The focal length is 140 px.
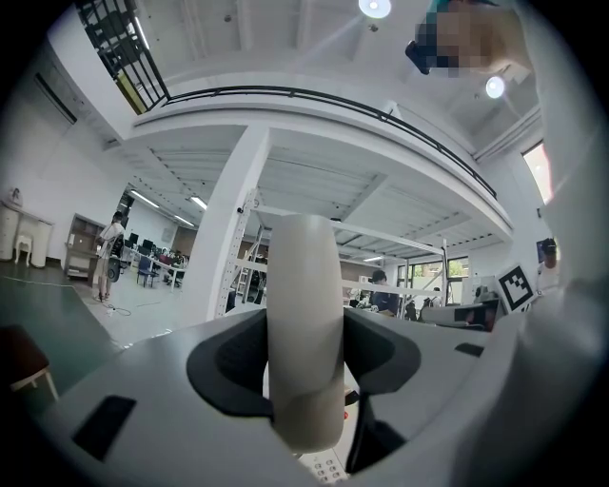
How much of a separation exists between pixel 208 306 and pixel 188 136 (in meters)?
1.963

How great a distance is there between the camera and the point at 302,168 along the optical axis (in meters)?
2.016

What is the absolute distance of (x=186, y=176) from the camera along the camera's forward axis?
97.42 inches

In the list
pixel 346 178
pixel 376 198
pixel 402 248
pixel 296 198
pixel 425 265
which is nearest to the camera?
pixel 402 248

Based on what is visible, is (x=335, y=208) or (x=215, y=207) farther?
(x=335, y=208)

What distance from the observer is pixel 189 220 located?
5.028 metres

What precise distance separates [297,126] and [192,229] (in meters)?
6.386

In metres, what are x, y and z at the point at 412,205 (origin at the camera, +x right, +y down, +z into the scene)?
(2.000, -0.646, 2.220)

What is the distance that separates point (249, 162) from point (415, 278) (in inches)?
269.63

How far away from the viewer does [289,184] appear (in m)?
2.441

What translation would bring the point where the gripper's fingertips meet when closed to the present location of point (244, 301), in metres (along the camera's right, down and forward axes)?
(-0.633, 0.593, 1.282)

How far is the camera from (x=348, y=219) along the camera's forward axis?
9.527ft

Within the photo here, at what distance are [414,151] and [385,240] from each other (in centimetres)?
119.0

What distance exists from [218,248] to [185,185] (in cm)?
346.9

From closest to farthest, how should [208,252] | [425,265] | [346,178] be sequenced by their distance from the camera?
1. [208,252]
2. [346,178]
3. [425,265]

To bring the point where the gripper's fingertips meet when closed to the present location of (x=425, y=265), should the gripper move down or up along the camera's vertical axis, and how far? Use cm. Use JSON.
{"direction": "down", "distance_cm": 92.0}

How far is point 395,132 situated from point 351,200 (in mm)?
1457

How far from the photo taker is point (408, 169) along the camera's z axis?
1245 millimetres

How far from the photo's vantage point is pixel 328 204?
2.903m

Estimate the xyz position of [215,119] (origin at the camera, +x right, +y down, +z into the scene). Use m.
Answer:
(-0.931, -1.298, 1.107)

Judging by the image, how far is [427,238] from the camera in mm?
3286

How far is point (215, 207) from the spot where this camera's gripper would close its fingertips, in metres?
1.041

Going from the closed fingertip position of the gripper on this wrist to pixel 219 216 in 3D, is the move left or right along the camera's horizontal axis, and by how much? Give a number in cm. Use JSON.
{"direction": "left", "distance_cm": 57.7}

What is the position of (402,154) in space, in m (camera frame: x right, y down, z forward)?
(1.061, -0.932, 1.224)

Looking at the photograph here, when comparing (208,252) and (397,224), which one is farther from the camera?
(397,224)

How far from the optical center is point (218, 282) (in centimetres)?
86.6
